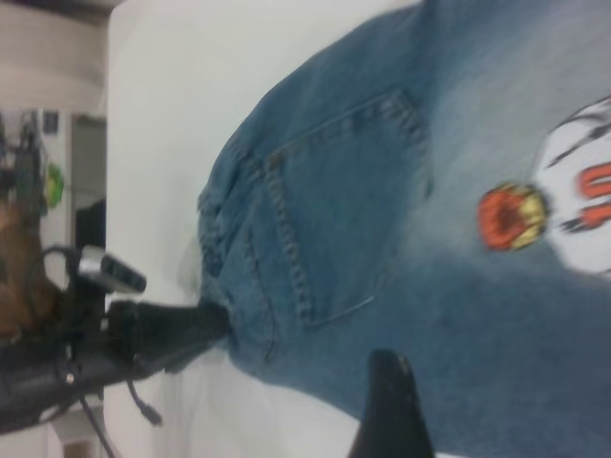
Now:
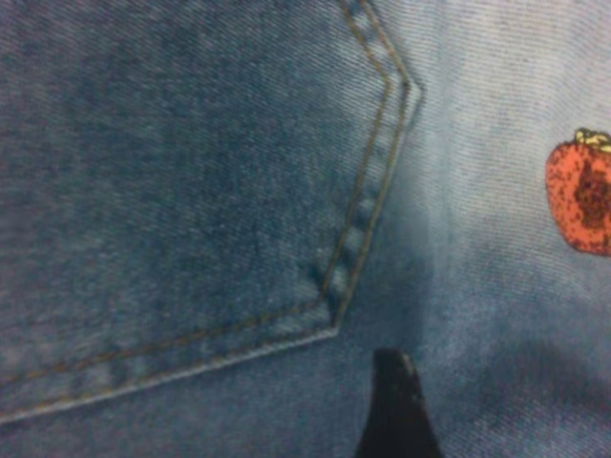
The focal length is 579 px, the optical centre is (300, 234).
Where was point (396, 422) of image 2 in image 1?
on the gripper
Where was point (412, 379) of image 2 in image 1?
on the gripper
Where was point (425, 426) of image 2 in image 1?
on the gripper
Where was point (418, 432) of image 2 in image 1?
on the gripper
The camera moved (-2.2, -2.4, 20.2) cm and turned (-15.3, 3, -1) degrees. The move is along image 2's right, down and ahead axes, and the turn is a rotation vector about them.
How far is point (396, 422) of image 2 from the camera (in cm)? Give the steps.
Match in image 1: it moves with the camera, so can't triangulate
Depth ≈ 9.5 cm
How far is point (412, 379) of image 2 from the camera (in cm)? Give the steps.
Match in image 1: it moves with the camera, so can't triangulate
Depth ≈ 11.1 cm
